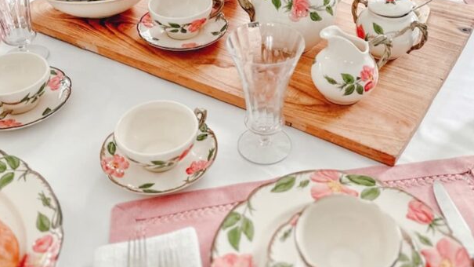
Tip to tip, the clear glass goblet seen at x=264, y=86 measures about 182mm.
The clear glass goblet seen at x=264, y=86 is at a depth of 926mm.
